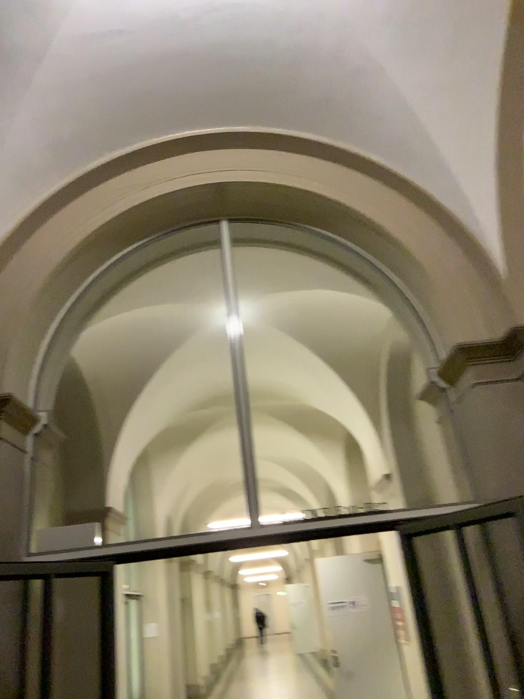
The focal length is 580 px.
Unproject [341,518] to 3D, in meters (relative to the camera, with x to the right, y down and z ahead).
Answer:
(0.45, 0.99, 3.27)

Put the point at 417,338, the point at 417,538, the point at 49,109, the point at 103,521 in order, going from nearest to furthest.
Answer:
the point at 417,538, the point at 49,109, the point at 103,521, the point at 417,338

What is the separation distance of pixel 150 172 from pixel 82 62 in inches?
34.5

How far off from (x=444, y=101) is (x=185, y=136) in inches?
64.1

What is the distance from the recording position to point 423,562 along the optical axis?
304 centimetres

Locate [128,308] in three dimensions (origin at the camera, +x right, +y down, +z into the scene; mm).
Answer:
(-1021, -259, 4484)

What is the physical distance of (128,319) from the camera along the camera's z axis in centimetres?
453

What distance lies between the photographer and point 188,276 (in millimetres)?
4629

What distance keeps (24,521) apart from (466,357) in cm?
268

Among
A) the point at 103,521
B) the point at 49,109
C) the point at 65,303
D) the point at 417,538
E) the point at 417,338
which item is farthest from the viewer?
the point at 417,338

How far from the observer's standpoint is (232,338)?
12.5 ft

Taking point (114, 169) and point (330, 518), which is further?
point (114, 169)

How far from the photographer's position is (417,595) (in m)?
3.08

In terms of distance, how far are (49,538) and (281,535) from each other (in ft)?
4.32

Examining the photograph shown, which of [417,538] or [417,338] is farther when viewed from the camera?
[417,338]

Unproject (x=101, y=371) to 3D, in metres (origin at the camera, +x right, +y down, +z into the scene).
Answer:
(-1.23, 0.22, 4.48)

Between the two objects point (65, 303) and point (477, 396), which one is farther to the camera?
point (65, 303)

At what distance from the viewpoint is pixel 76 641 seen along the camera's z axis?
8.79 feet

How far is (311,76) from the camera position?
3.43 m

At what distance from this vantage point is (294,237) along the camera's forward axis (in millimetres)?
4453

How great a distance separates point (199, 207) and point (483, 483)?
253 centimetres

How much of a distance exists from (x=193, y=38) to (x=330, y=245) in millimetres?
1762

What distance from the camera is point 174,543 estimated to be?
328 centimetres
